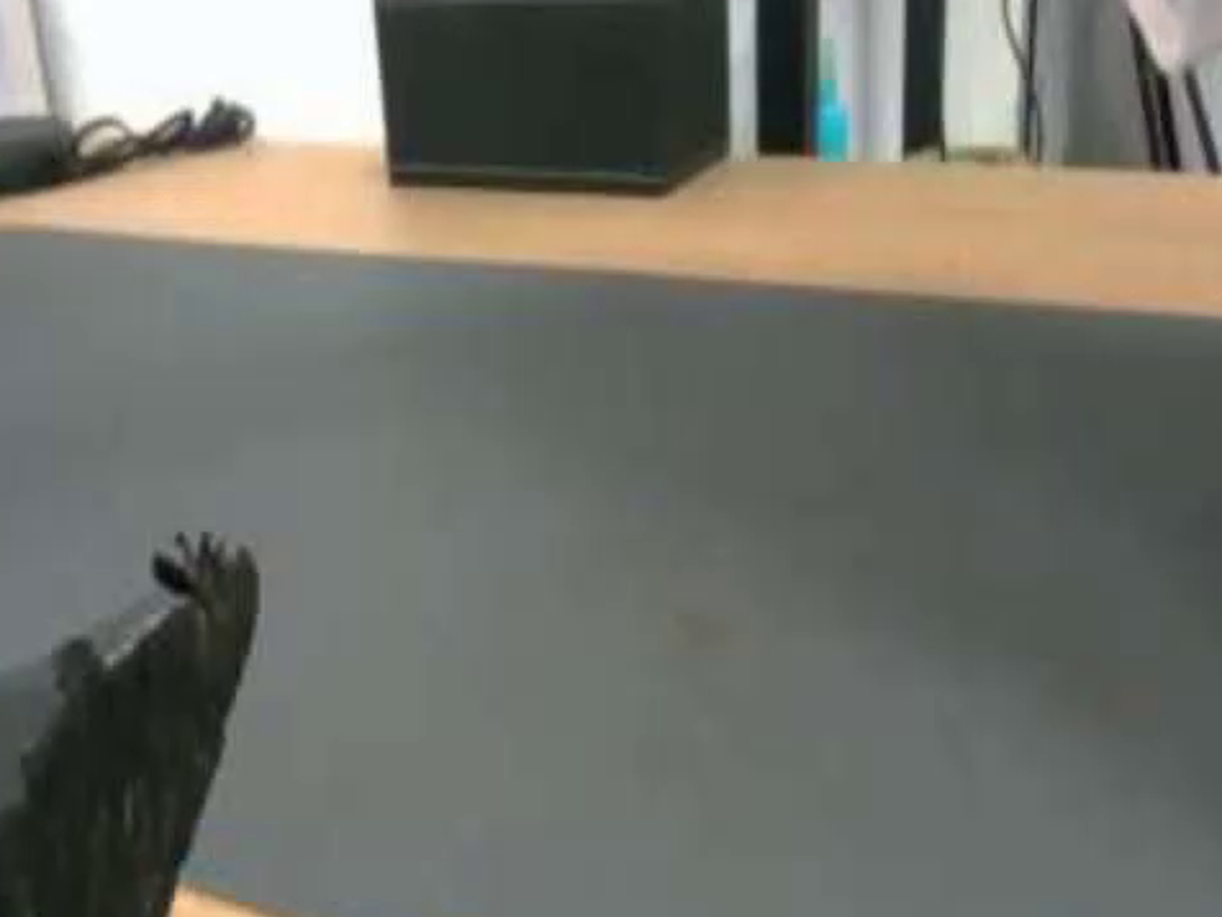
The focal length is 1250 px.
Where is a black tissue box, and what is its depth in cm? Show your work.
Location: (553, 73)
Endpoints: (380, 85), (726, 76)
Size in pixels = √((726 - 380)² + (85 - 76)²) = 346 px
Physical size ≈ 22.7 cm
Depth = focal length × physical size / size in pixels = 1250 × 22.7 / 346 = 82.0 cm
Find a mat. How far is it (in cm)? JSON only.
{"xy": [591, 520], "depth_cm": 42.8}
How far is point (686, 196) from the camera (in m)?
0.769
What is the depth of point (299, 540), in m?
0.430
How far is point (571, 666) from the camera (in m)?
0.359
